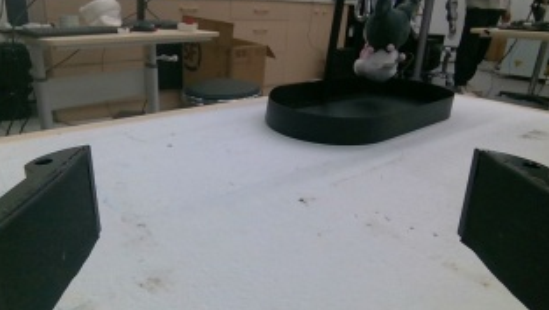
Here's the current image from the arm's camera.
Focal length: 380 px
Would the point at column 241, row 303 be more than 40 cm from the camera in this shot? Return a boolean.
False

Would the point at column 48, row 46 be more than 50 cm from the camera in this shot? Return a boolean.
True

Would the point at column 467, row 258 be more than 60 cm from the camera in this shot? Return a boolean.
False

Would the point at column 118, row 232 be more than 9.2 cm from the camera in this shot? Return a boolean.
True

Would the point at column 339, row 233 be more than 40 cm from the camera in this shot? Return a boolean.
False

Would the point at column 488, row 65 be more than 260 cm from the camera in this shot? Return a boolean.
True

